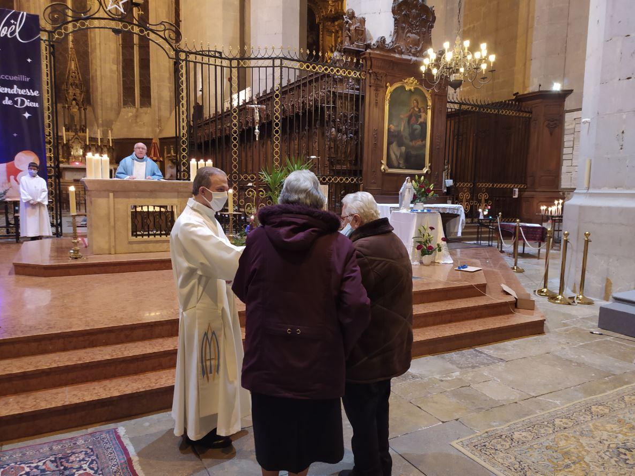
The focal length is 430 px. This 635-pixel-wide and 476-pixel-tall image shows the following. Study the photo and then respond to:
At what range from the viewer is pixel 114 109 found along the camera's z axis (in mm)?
18355

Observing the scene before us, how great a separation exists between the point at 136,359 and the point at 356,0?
11075 mm

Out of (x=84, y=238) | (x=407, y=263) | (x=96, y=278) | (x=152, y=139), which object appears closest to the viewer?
(x=407, y=263)

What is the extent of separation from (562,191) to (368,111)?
7.91 m

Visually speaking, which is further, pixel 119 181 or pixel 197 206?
pixel 119 181

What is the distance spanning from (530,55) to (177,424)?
54.8 feet

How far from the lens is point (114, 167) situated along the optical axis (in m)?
16.2

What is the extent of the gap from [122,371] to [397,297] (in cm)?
241

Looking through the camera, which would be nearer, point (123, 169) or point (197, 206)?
point (197, 206)

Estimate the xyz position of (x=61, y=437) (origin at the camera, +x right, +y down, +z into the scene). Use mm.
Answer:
(-1688, 1313, 2864)

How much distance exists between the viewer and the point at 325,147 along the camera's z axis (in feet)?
34.6

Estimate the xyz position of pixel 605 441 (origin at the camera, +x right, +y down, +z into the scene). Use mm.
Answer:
(1962, 1387, 2964)

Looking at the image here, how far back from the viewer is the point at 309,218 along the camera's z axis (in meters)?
1.79

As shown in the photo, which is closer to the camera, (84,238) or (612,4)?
(612,4)

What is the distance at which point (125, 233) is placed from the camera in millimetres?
6393

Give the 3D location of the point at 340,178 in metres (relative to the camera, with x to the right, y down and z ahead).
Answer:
(0.54, -1.41, 10.38)

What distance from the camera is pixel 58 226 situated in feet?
31.1

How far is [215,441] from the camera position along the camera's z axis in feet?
9.00

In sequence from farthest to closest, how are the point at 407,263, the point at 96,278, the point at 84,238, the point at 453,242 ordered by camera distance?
the point at 453,242
the point at 84,238
the point at 96,278
the point at 407,263

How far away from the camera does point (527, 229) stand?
33.9 ft

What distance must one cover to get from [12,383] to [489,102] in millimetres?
17578

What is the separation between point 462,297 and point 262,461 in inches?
174

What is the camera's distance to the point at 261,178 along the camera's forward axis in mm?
8976
